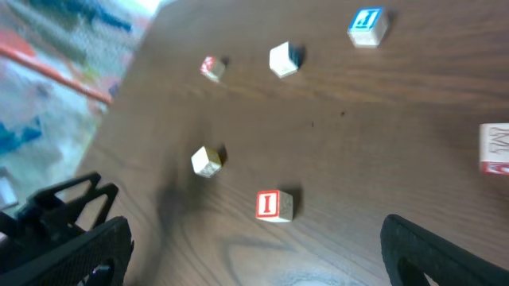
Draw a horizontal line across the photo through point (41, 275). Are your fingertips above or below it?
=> In the photo, the fingertips are above point (41, 275).
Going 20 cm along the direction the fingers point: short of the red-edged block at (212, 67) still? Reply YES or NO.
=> YES
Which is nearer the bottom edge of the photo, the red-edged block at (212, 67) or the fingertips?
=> The fingertips are closer to the bottom edge than the red-edged block at (212, 67).
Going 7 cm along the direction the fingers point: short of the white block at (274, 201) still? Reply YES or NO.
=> YES
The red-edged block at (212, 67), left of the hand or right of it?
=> Hmm, left.
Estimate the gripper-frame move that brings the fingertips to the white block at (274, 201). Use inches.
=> The fingertips will meet the white block at (274, 201) after a gripper-frame move of 0.9 in right, 4.1 in down and 6.2 in forward.
